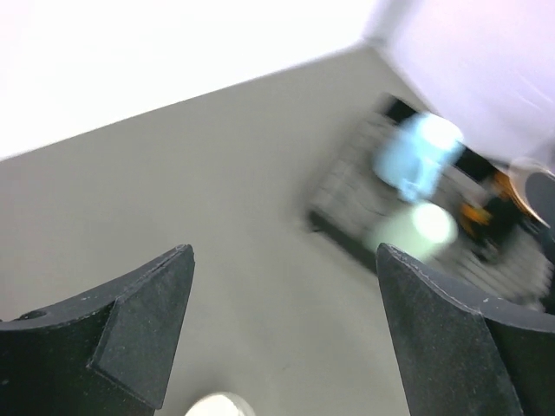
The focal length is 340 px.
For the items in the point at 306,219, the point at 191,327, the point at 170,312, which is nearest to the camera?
the point at 170,312

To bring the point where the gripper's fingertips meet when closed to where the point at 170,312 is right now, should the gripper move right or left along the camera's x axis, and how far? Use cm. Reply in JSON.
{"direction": "left", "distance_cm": 4.0}

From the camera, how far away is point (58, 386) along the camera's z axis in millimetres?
64

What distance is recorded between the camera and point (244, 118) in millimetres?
578

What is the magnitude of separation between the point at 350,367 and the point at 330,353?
0.03m

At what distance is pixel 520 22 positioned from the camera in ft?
1.90

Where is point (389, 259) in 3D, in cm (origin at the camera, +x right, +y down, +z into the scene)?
(4.1, 2.0, 12.9)

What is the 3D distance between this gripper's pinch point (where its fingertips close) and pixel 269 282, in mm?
332

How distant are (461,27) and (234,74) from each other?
0.46m

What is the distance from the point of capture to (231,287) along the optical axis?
456 millimetres

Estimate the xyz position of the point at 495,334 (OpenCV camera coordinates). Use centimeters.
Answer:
(4.1, 2.4, 6.4)

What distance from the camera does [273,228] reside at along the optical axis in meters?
0.51

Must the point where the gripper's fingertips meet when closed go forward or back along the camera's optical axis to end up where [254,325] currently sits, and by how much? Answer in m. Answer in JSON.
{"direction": "forward", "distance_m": 0.293}

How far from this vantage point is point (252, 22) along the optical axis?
545 mm

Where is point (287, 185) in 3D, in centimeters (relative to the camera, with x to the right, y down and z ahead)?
(0.9, -3.8, 54.3)

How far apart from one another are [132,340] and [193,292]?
1.199 ft

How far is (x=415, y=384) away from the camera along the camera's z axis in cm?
10.4

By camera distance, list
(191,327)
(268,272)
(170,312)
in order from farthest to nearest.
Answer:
(268,272), (191,327), (170,312)

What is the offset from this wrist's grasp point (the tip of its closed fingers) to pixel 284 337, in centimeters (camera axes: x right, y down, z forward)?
(0.3, 15.1, 29.6)

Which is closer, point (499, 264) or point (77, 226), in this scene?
point (77, 226)

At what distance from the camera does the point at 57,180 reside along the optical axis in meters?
0.46

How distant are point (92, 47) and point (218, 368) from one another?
0.43 meters

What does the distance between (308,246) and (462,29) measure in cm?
54.0

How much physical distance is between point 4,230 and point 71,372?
0.47 meters

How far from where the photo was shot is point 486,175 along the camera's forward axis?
1.946ft

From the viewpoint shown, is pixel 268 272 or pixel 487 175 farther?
pixel 487 175

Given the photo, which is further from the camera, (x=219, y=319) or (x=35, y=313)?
(x=219, y=319)
